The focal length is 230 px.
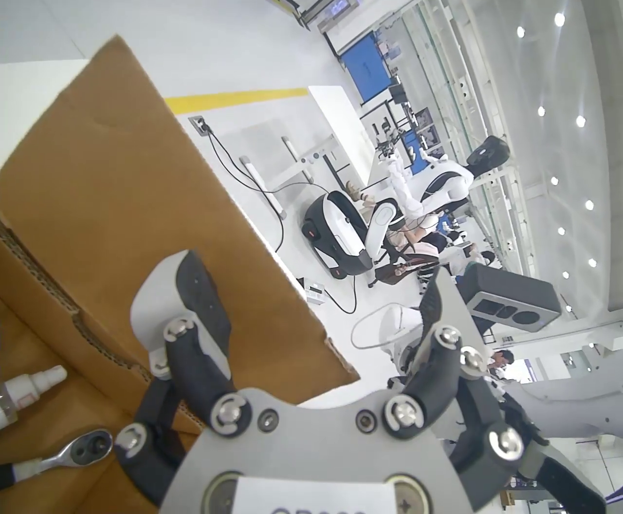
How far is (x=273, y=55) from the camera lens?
2.511 metres

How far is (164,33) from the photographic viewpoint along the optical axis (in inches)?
50.94

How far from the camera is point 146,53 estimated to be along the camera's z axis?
1.143m

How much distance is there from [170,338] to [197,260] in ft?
0.133

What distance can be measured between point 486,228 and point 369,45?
18.804ft

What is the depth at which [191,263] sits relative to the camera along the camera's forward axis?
0.100 metres

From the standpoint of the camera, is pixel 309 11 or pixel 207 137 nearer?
pixel 207 137

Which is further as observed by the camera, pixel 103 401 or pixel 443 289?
pixel 103 401

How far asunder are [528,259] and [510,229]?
3.392ft

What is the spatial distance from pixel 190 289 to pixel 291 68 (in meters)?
3.658

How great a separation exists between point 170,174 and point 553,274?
29.576 feet

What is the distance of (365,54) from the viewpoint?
4992mm

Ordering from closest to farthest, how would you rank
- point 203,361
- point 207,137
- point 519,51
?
1. point 203,361
2. point 207,137
3. point 519,51

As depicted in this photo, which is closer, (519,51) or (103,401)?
(103,401)

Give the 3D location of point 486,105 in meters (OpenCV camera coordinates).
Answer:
(4.190, -3.754, 5.428)

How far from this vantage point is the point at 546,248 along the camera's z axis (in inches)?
238.38

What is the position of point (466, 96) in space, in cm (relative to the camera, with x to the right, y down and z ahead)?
(372.7, -402.8, 552.8)

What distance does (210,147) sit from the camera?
1.303 meters

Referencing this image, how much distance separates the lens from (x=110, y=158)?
102mm

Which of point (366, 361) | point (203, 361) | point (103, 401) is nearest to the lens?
point (203, 361)

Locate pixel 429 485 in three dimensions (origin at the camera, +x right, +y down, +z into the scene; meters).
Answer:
(0.025, 0.051, 0.048)

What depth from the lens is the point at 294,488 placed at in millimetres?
47

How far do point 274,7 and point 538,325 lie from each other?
462.1 centimetres
